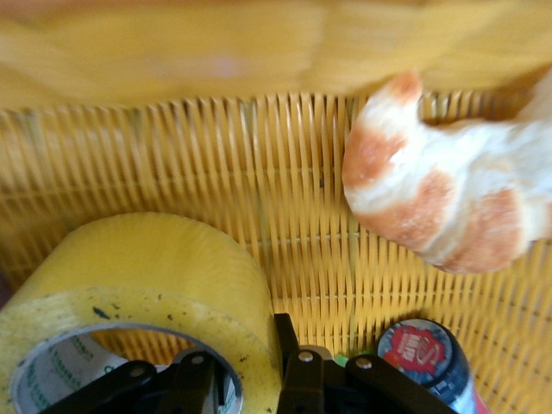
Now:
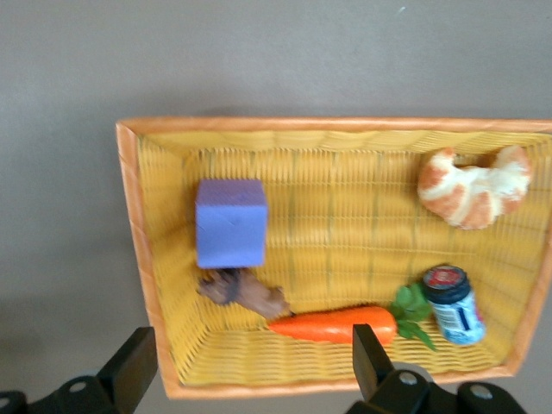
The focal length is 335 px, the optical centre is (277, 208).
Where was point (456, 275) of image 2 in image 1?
[438, 348]
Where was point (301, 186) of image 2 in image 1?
[72, 196]
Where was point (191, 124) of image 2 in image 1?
out of view
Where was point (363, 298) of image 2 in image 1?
hidden
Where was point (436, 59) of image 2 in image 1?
out of view
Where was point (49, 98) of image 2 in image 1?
out of view
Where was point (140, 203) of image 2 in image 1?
out of view
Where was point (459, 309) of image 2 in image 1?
out of view
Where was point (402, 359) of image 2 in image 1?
out of view
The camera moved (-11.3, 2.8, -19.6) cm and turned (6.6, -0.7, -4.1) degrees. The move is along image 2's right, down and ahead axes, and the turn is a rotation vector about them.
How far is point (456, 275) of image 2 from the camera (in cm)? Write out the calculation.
Match in image 1: (438, 348)
Lens distortion: small
Corrected for the turn = (438, 348) rotated by (-6.6, 0.7, 4.1) degrees = (440, 409)
Parallax in y = 409 - 275 = 134 px
Pixels from centre = 409 - 208 = 201 px
Depth = (focal length * move down - pixels from centre * move ahead) / parallax = (335 * 2.8 - 201 * (-19.6)) / 134 = (938 - (-3939.6)) / 134 = 4877.6 / 134 = 36.4 cm
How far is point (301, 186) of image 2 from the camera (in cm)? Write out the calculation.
Match in image 1: (72, 196)
Lens distortion: small
Corrected for the turn = (72, 196) rotated by (-6.6, 0.7, 4.1) degrees = (78, 220)
Parallax in x = 78 - 301 = -223 px
Pixels from centre = 78 - 277 = -199 px
Depth = (focal length * move right - pixels from centre * move ahead) / parallax = (335 * (-11.3) - (-199) * (-19.6)) / (-223) = (-3785.5 - 3900.4) / (-223) = -7685.9 / (-223) = 34.5 cm
